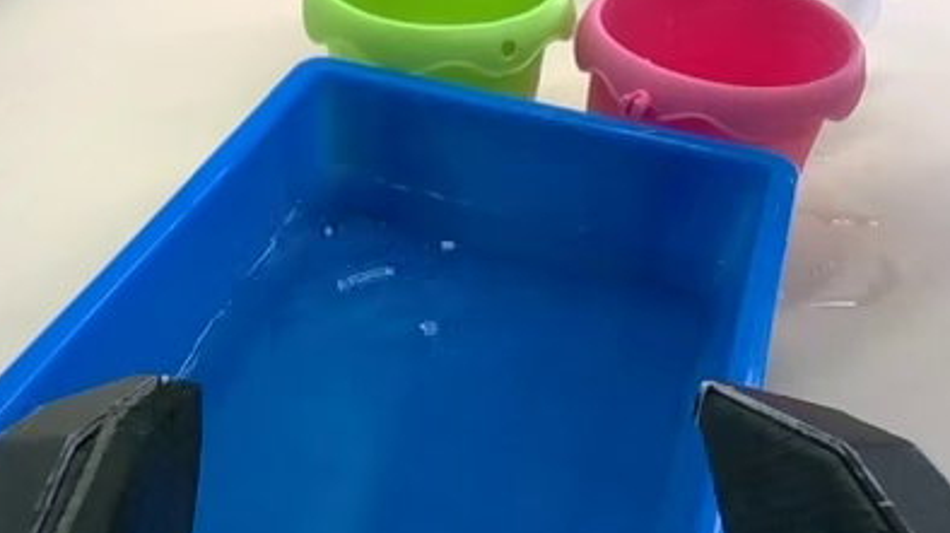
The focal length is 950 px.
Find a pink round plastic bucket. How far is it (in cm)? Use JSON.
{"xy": [717, 54], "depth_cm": 43.6}
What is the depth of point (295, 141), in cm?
37.8
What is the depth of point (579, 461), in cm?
31.1
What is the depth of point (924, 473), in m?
0.070
